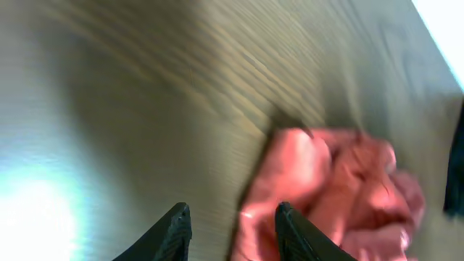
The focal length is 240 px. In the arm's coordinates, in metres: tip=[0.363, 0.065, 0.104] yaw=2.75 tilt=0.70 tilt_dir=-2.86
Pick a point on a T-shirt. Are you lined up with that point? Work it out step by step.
T-shirt: pixel (341, 189)
Spot straight below the gripper: (155, 166)
Error right in the image ~ 0.162 m
Error up in the image ~ -0.029 m
Image right, in the arm's axes = (cos(yaw), sin(yaw)) = (cos(2.75), sin(2.75)) = (-0.924, 0.382)
Image up, in the arm's axes = (-sin(yaw), cos(yaw)) = (-0.382, -0.924)
Move = error right * image right + error up * image up = 0.162 * (-0.924, 0.382) + (-0.029) * (-0.382, -0.924) = (-0.139, 0.089) m
Goal = tip + move = (0.363, 0.065) + (-0.139, 0.089) = (0.224, 0.154) m
Distance to move = sqrt((-0.139)**2 + 0.089**2) = 0.165 m
Lined up (within 0.02 m)? 0.165 >= 0.02, so no
